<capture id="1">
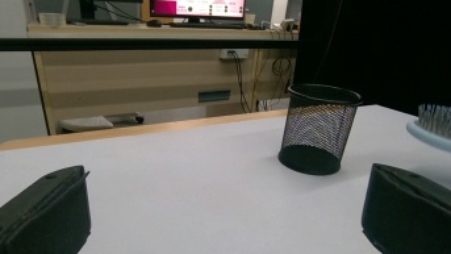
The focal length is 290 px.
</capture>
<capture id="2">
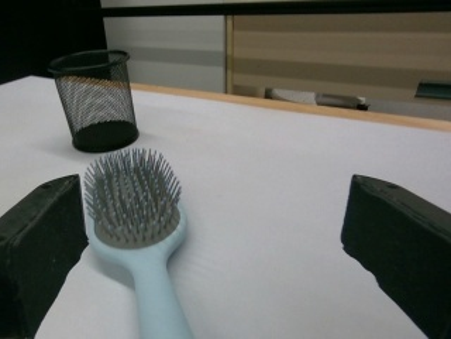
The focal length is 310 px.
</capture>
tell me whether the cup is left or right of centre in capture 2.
Left
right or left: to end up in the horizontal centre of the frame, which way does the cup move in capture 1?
Left
